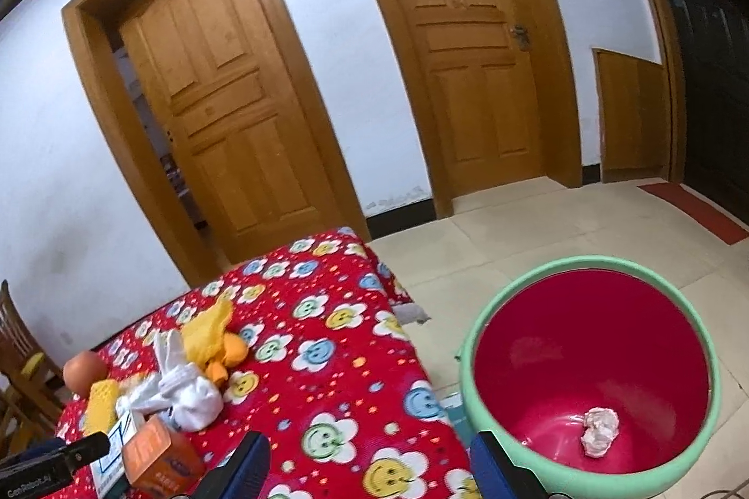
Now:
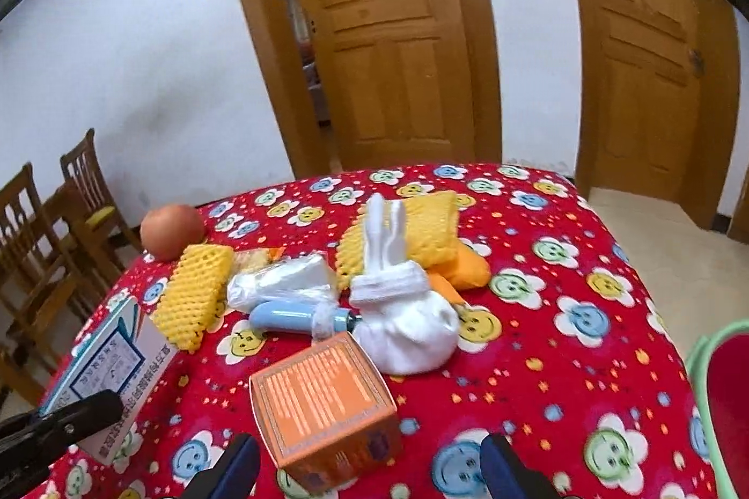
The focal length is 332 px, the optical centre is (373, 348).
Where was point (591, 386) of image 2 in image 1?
[311, 399]
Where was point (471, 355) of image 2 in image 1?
[238, 405]
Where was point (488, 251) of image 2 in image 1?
[262, 328]
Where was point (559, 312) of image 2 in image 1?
[297, 355]
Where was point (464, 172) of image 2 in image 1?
[264, 263]
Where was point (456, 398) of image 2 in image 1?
[231, 434]
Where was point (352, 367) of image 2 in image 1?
[156, 430]
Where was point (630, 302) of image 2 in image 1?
[358, 322]
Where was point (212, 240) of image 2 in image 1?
[111, 374]
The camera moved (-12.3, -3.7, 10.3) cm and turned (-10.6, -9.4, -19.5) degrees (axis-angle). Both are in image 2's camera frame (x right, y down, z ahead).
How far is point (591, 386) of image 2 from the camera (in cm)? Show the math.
Match in image 1: (311, 399)
Lens distortion: too large to triangulate
Depth by eye ≈ 14.5 cm
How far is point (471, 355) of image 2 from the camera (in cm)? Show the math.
Match in image 1: (238, 405)
Lens distortion: too large to triangulate
Depth by eye ≈ 17.2 cm
